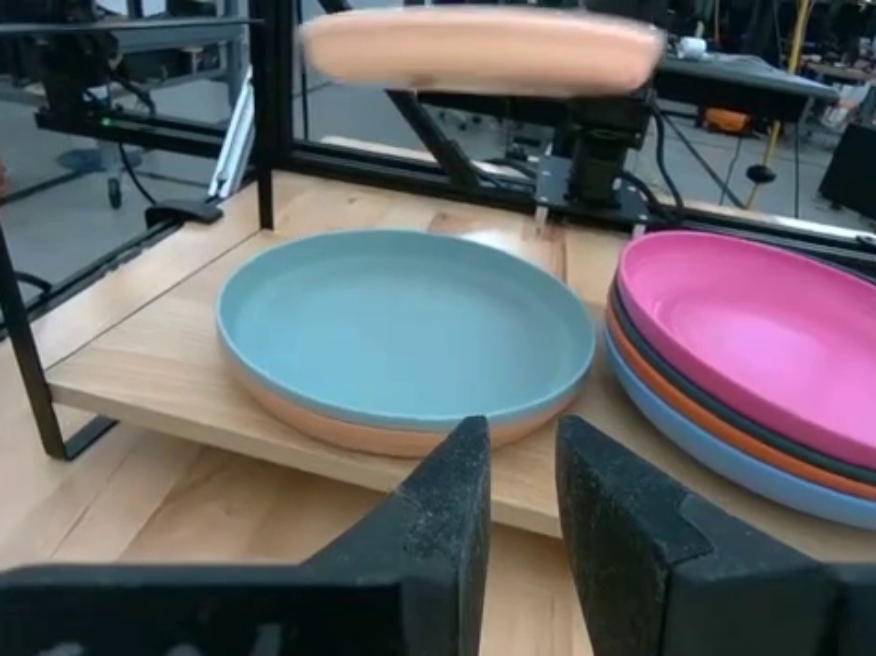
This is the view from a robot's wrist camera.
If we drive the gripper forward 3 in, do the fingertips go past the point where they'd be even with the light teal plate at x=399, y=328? Nope.
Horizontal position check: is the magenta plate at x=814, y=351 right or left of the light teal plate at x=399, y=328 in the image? Right.
